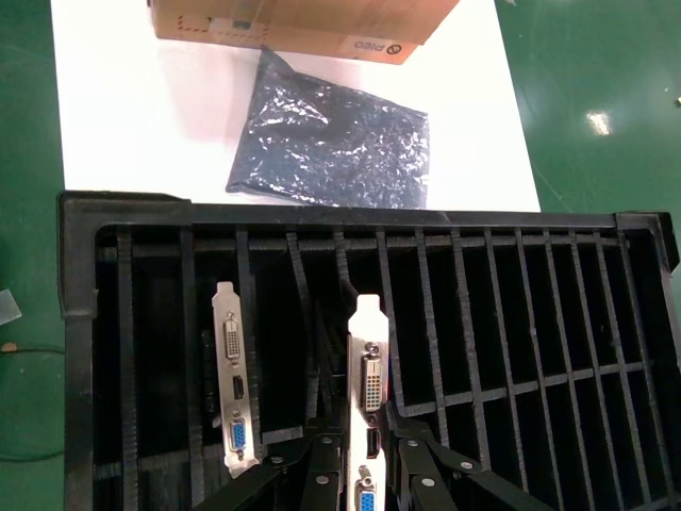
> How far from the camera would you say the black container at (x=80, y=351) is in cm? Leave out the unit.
23.8
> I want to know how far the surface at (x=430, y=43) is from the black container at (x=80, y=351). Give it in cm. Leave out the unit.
56.4
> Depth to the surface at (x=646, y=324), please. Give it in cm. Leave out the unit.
46.1
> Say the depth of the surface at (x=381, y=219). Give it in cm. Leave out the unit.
33.4
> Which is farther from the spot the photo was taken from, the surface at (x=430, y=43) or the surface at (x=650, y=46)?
surface at (x=650, y=46)
